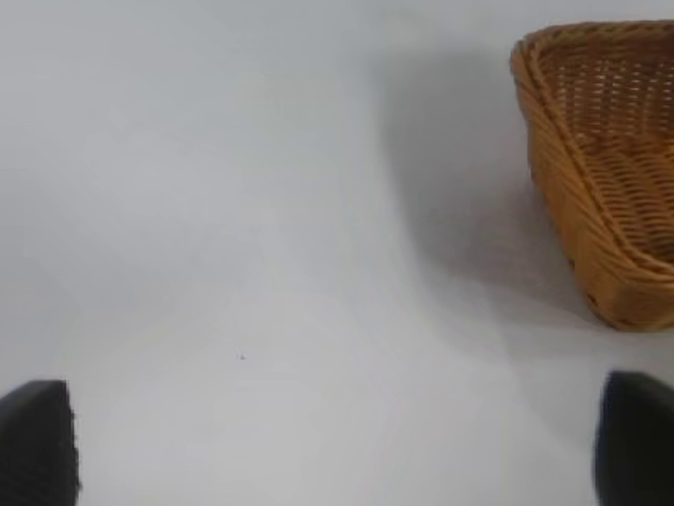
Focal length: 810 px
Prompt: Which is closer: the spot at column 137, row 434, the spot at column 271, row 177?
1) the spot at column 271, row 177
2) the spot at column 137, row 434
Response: 2

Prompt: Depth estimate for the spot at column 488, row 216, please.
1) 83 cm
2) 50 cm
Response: 2

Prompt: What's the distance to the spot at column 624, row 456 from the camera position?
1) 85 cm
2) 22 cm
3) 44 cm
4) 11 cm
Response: 4

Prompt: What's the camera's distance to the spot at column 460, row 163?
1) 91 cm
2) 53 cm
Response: 2

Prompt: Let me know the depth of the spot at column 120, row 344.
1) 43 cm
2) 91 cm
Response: 1

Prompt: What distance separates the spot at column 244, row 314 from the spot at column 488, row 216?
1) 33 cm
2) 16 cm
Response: 2

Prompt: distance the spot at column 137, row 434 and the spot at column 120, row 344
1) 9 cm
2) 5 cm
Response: 2

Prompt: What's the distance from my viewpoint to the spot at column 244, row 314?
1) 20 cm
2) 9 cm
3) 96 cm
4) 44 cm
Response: 4

